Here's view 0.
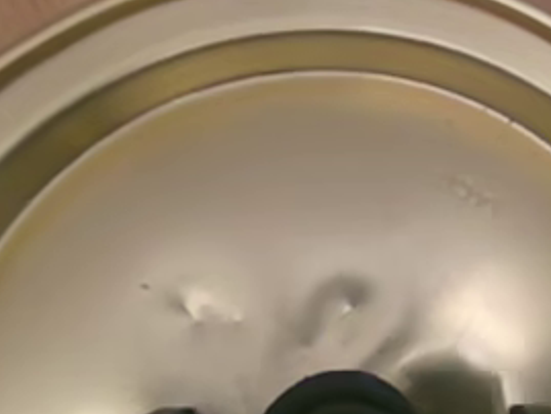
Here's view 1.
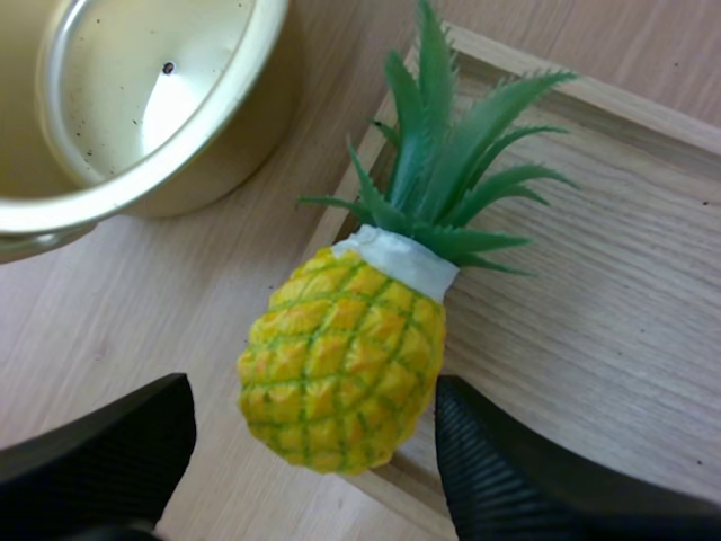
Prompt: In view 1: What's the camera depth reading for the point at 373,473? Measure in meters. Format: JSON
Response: {"estimate_m": 0.151}

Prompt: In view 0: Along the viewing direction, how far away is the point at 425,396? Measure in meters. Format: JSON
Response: {"estimate_m": 0.131}

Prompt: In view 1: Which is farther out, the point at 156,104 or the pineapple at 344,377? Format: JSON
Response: {"estimate": "point at 156,104"}

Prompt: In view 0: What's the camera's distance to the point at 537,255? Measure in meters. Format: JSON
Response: {"estimate_m": 0.137}

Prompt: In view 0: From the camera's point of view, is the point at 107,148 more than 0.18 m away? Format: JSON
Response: {"estimate": false}

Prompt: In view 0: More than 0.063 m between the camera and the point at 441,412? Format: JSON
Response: {"estimate": true}

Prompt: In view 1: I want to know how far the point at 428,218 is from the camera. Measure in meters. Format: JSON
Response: {"estimate_m": 0.122}

